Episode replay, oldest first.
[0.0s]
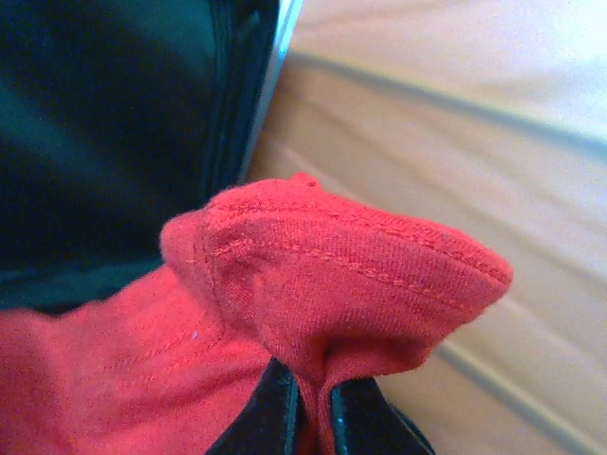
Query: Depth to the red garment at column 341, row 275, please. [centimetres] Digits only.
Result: 7.5
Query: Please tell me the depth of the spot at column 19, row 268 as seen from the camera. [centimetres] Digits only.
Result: 29.0
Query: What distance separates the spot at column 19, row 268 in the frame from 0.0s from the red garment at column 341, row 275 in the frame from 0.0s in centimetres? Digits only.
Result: 31.9
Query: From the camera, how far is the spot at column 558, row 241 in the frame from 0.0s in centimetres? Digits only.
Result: 27.8
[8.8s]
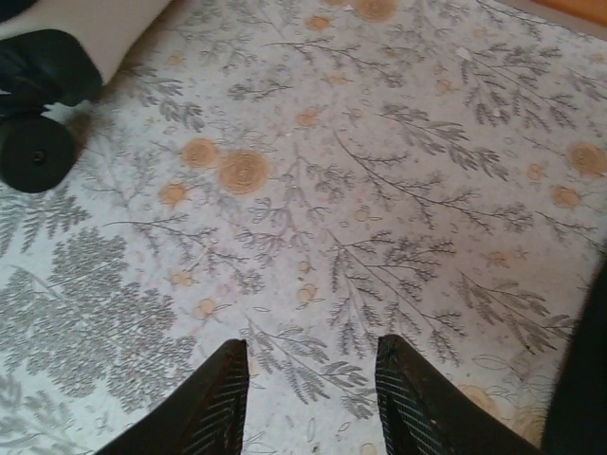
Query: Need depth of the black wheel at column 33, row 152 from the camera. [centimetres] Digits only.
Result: 25.8
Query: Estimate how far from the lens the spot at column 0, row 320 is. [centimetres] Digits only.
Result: 25.2
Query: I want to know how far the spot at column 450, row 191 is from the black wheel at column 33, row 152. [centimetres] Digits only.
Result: 29.9
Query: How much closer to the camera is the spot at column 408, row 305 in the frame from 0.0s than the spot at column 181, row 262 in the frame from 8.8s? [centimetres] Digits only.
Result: 18.7
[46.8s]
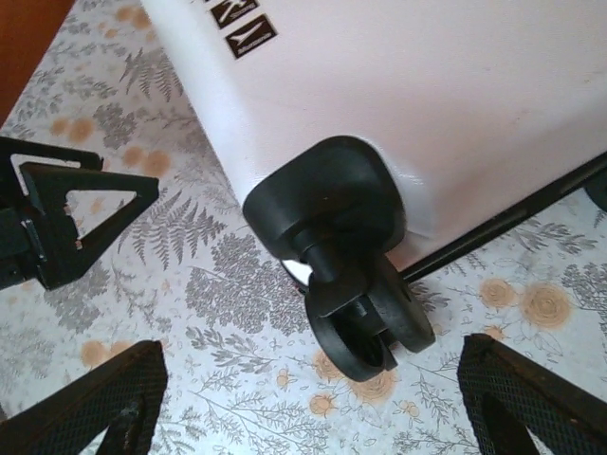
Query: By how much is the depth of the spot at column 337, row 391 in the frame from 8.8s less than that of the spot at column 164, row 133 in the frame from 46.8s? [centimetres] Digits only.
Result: 26.2
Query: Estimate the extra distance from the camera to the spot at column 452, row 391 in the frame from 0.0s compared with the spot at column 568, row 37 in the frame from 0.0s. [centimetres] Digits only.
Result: 5.3
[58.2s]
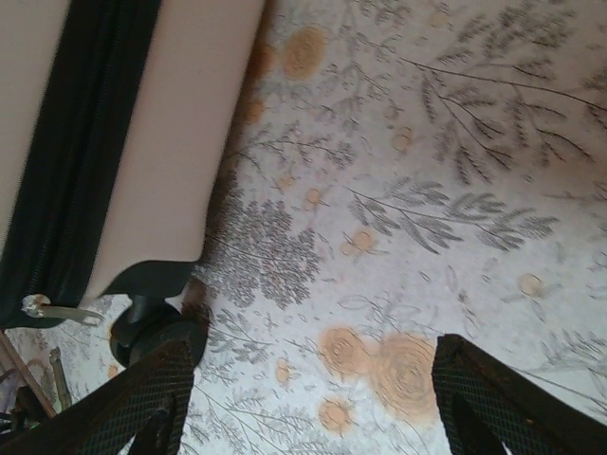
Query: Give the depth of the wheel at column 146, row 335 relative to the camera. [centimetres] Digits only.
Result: 25.9
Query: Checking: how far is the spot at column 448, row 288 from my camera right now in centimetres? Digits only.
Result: 18.7
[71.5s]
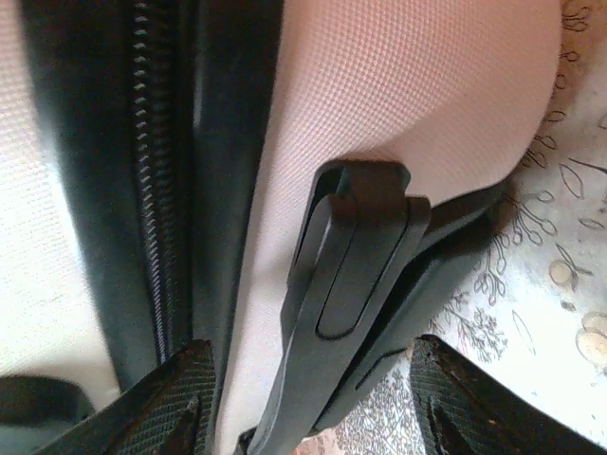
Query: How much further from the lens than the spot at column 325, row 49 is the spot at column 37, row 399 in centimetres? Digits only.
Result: 3.8
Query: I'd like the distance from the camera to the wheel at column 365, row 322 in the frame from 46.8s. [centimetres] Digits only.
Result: 18.5
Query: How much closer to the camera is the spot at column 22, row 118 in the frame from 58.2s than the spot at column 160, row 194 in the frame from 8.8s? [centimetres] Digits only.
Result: 10.9
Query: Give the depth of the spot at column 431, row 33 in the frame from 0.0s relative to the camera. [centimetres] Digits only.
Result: 33.7
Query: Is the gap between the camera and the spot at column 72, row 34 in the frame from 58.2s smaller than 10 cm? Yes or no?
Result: No
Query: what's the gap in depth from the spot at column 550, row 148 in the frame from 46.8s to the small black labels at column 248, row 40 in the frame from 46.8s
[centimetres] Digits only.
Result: 2.7
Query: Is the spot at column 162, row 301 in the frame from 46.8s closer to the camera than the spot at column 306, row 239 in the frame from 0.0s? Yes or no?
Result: No
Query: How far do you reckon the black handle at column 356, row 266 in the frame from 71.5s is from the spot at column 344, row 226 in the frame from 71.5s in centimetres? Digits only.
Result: 1.3
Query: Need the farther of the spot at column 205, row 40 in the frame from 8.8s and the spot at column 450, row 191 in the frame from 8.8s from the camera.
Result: spot at column 205, row 40 in the frame from 8.8s
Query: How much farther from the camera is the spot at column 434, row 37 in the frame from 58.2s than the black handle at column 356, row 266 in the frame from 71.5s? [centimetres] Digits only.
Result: 12.1
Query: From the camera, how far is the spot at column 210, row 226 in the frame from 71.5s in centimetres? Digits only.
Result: 8.0
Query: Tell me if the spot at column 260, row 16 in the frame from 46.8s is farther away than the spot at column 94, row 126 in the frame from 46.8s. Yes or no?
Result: No
